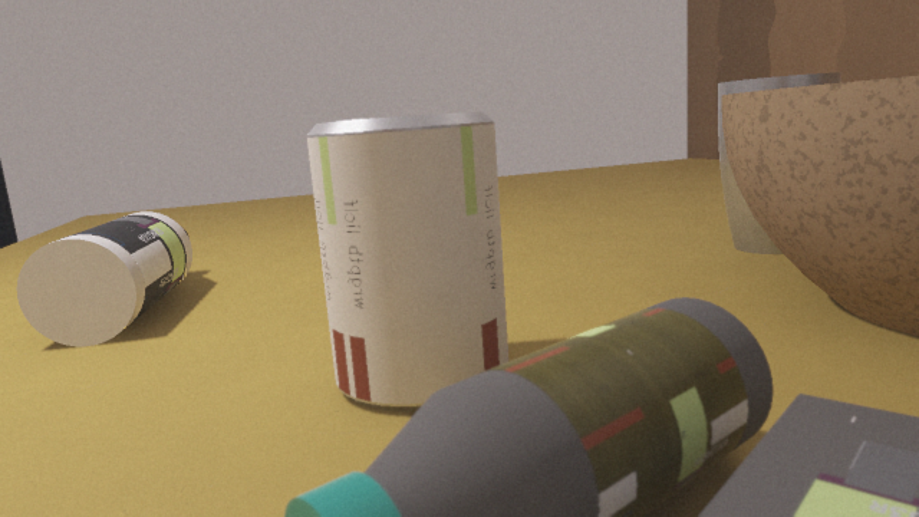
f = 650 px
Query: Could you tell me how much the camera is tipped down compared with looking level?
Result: About 12 deg
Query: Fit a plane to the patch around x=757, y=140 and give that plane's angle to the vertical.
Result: About 9 deg
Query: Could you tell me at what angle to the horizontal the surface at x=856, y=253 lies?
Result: About 55 deg
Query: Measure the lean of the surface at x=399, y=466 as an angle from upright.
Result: About 67 deg
